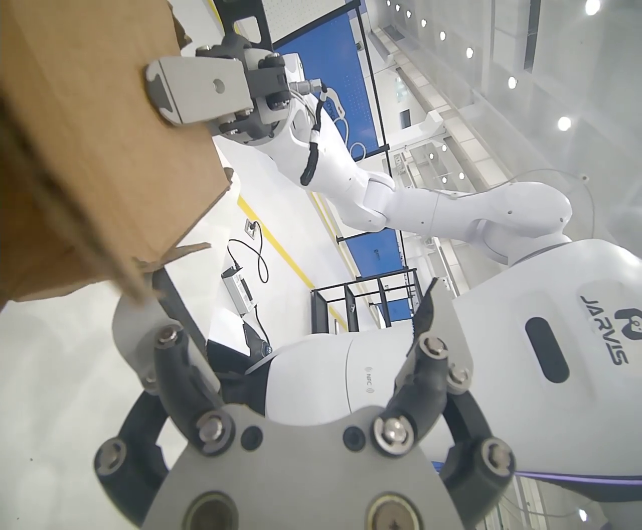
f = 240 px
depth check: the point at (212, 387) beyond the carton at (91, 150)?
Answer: yes
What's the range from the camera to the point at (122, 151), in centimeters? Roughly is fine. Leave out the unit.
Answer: 6
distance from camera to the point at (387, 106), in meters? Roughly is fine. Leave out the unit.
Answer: 5.00
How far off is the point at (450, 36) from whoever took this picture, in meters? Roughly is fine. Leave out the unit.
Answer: 4.16
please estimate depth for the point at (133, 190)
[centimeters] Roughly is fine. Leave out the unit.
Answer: 7
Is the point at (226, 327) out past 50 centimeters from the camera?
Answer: yes
